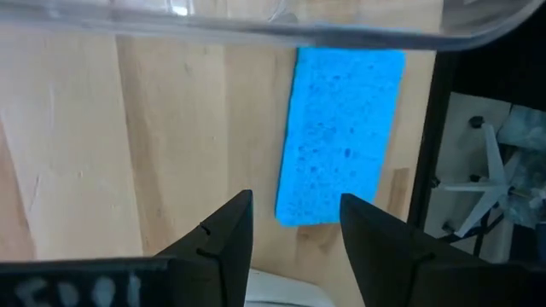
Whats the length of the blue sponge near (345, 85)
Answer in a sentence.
The length of the blue sponge near (345, 85) is about 99mm.

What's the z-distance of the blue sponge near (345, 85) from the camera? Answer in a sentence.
The depth of the blue sponge near (345, 85) is 147mm.

